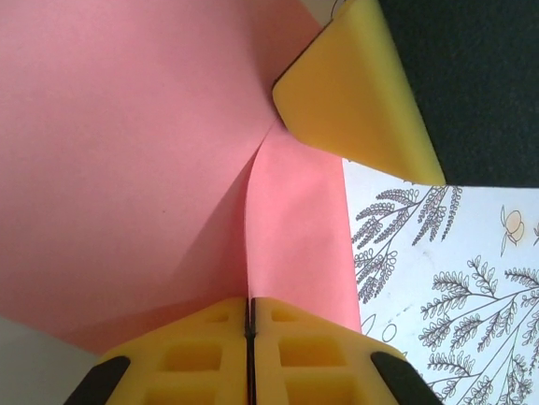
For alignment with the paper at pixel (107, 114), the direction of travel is left.
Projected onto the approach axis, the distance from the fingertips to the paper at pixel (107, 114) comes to 0.5 cm.
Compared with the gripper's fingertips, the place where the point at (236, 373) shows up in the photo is lower.
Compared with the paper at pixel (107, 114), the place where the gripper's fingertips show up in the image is lower.
